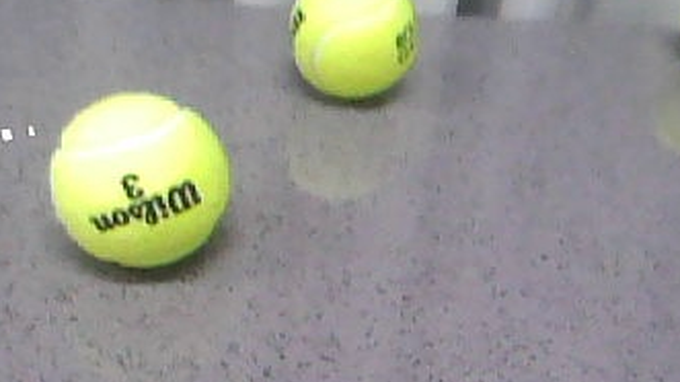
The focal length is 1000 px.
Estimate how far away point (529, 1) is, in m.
0.672
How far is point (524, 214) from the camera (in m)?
0.474
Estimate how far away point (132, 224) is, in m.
0.381
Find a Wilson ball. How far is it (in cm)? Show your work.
Pixel: (138, 169)
Opposite edges: (58, 147), (221, 215)
Size in pixels = sqrt((221 - 58)^2 + (215 - 147)^2) = 177 px
Physical size ≈ 6.7 cm
Depth = focal length * physical size / size in pixels = 1000 * 6.7 / 177 = 37.9 cm
